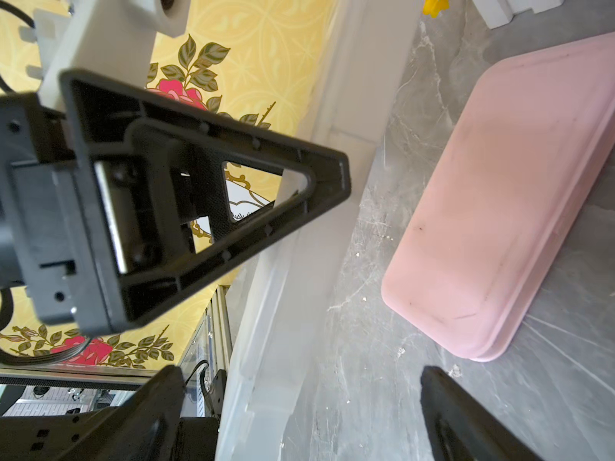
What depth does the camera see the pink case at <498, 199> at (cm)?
Somewhere near 17.8 cm.

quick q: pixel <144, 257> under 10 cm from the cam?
yes

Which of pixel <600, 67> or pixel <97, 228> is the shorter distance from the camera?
It's pixel <97, 228>.

